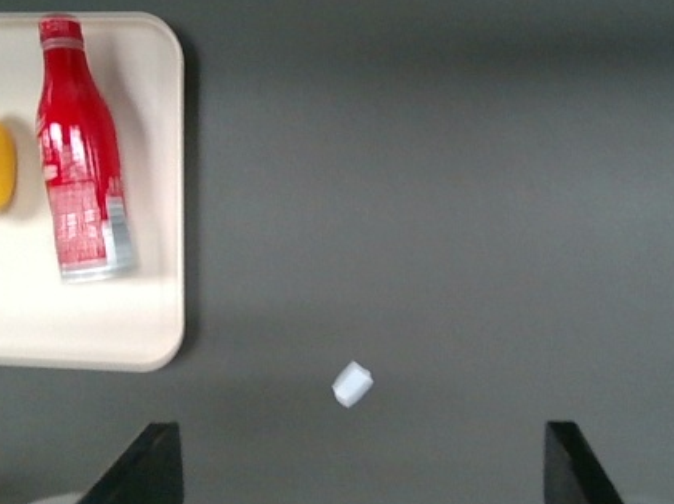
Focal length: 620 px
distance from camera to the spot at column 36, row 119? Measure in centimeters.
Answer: 49.7cm
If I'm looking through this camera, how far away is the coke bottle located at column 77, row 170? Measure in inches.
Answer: 17.9in
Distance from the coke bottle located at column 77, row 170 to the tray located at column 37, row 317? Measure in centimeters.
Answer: 13.4cm
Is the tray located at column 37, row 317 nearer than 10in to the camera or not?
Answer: no
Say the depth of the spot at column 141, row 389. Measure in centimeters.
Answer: 50.4cm
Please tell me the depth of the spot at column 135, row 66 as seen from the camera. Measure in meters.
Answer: 0.481m
